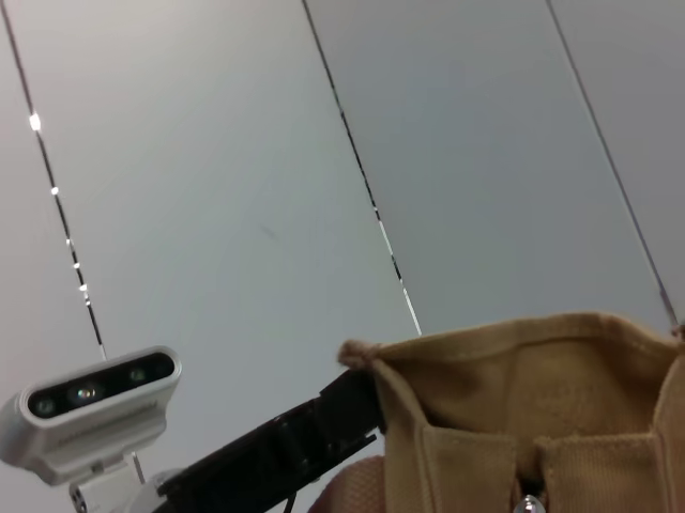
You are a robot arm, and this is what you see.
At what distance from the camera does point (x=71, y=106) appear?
Point (x=71, y=106) sits about 79.9 centimetres away.
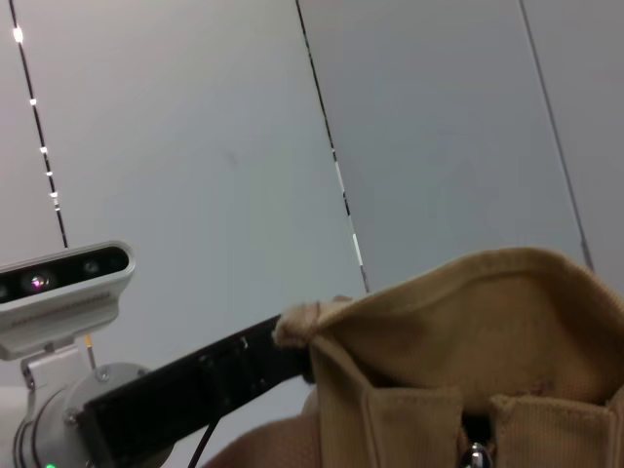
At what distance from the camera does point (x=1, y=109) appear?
Point (x=1, y=109) sits about 71.9 centimetres away.
